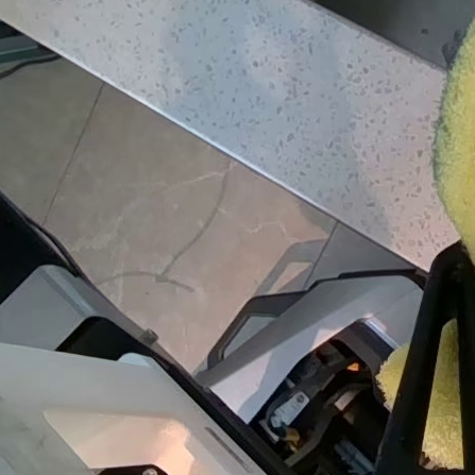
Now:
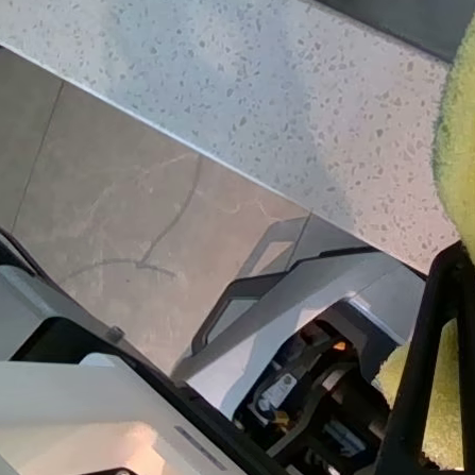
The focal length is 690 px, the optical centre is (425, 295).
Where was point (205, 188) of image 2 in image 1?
[229, 207]
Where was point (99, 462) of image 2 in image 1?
[132, 457]
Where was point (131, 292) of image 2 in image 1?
[149, 305]
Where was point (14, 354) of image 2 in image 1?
[57, 349]
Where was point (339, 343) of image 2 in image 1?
[353, 364]
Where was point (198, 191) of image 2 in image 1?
[221, 209]
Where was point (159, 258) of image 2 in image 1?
[179, 273]
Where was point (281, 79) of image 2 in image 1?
[329, 99]
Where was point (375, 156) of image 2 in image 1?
[415, 175]
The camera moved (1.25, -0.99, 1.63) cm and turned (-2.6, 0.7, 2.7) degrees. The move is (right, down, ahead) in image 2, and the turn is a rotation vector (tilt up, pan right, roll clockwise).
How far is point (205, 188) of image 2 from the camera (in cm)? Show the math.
Match in image 1: (229, 207)
Lens distortion: small
With the camera's turn undone = (229, 207) rotated by (2.6, -0.7, -2.7) degrees = (214, 184)
Shift in x = 214 − 205 = 9 px, too small to triangulate
Depth by eye ≈ 129.3 cm
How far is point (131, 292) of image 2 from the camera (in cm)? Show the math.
Match in image 1: (149, 305)
Lens distortion: small
With the camera's turn undone = (149, 305) rotated by (2.6, -0.7, -2.7) degrees = (139, 287)
Shift in x = 139 − 131 = 8 px, too small to triangulate
Depth by eye ≈ 131.9 cm
